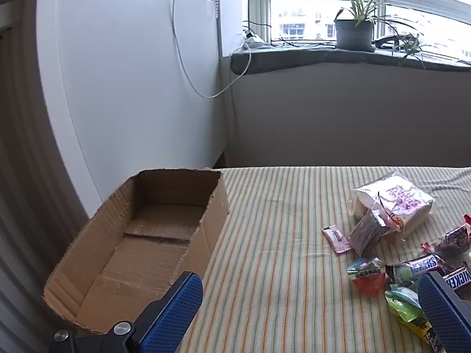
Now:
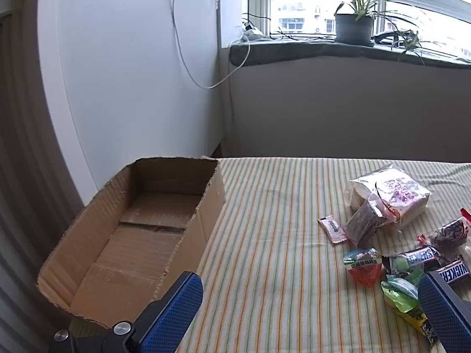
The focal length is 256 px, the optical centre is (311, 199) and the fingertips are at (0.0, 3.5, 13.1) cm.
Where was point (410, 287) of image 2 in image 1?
[414, 296]
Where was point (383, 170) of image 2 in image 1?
[387, 177]
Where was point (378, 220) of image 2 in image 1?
[381, 229]
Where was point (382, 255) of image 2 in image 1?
[386, 264]
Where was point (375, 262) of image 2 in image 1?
[379, 271]
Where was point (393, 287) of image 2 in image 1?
[397, 296]
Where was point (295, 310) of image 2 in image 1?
[299, 320]
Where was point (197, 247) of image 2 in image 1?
[201, 258]
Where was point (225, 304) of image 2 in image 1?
[230, 316]
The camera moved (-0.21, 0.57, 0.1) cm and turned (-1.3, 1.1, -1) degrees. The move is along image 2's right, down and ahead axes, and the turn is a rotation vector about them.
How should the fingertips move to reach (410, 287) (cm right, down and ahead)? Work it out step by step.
Same point in image 1: (414, 296)
Lens distortion: too large to triangulate
Depth ≈ 22.4 cm
Right of the camera ≈ 9.7 cm
Down from the camera ≈ 8.5 cm
From the fingertips = (right, down, depth) - fingertips = (9.7, 8.5, 22.4) - (0.0, 3.5, 13.1) = (9.7, 5.0, 9.3) cm
If I closed now, would that point be between the fingertips? no
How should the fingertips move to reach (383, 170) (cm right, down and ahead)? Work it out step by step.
Same point in image 1: (387, 177)
Lens distortion: small
Corrected for the turn = (387, 177) rotated by (1.3, -1.1, 1) degrees = (382, 173)
Disparity in y = 173 - 170 = 3 px, too small to triangulate
Depth ≈ 36.5 cm
Right of the camera ≈ 10.7 cm
Down from the camera ≈ -4.3 cm
From the fingertips = (right, down, depth) - fingertips = (10.7, -4.3, 36.5) - (0.0, 3.5, 13.1) = (10.7, -7.8, 23.4) cm
If I closed now, would that point be between the fingertips? no
